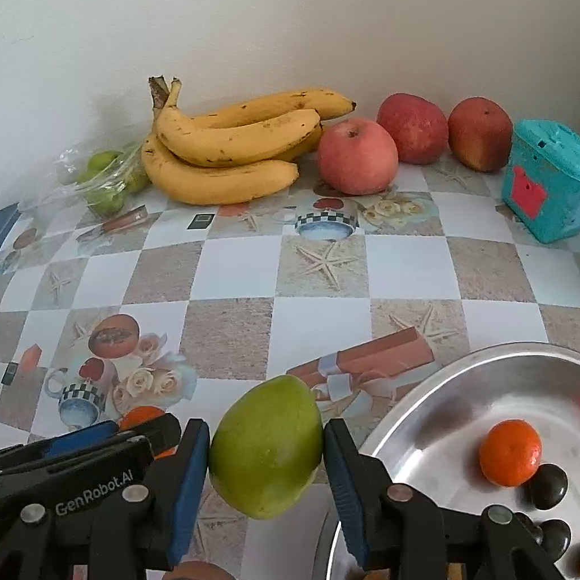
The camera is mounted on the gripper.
(1) How broad is the green mango?
A) 0.017 m B) 0.038 m C) 0.026 m D) 0.057 m
Solution: B) 0.038 m
(2) Who's closer to the camera, the green mango or the steel bowl?
A) the steel bowl B) the green mango
Solution: B) the green mango
